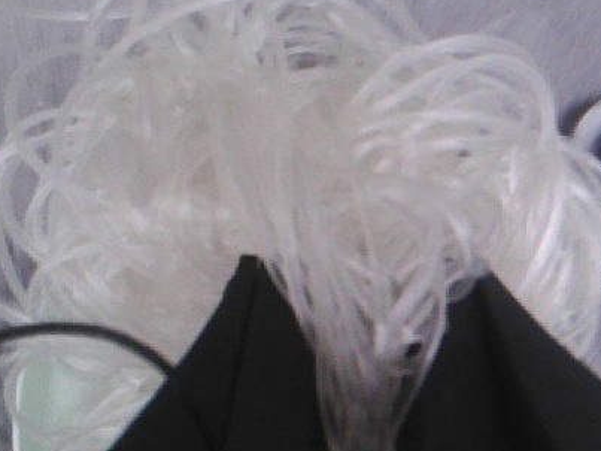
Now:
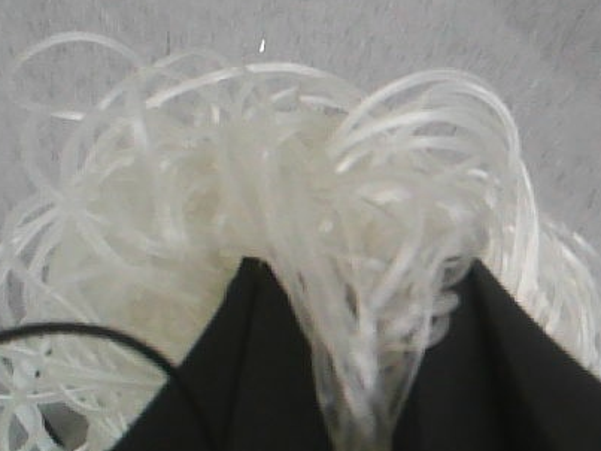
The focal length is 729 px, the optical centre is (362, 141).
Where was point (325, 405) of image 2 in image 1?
moved
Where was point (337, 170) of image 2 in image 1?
moved
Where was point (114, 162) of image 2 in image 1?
moved
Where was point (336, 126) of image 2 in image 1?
moved
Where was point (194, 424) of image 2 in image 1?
on the gripper
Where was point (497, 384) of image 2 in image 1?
on the gripper
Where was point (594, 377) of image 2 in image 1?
on the gripper
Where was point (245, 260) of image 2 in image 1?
on the gripper
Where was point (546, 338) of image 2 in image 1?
on the gripper
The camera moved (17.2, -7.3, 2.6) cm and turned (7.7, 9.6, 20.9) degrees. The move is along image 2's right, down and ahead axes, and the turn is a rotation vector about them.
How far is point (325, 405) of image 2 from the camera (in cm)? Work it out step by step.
In image 1: it moved, so can't triangulate
Depth ≈ 9.0 cm
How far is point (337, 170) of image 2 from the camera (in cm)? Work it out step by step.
In image 1: it moved, so can't triangulate
Depth ≈ 12.1 cm
